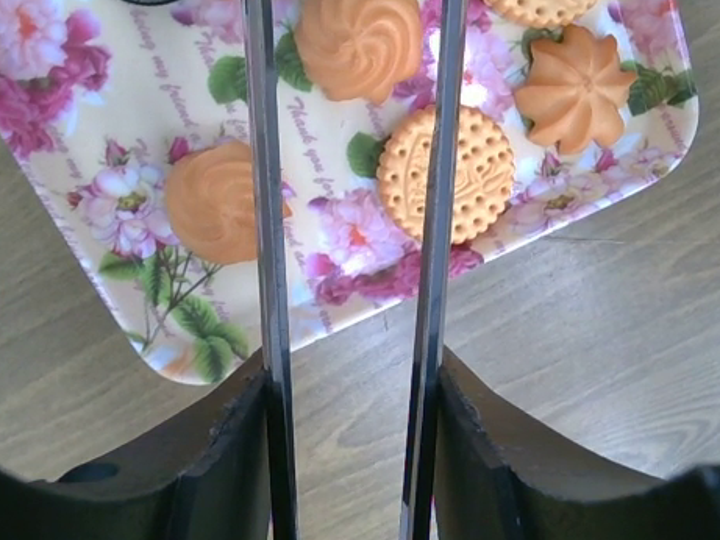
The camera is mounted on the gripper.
Q: which is deeper point <681, 412> or point <514, 74>
Tell me briefly.
A: The farther one is point <681, 412>.
Q: Am I right that point <185, 467> is closer to the camera than point <169, 164>, or not? Reply YES or NO.
A: YES.
Q: Say the depth of point <255, 325>. Tell me briefly.
A: Looks like 22.7 cm.
Q: need distance point <681, 412> to point <185, 467>
Tell me briefly.
A: About 25.3 cm apart.
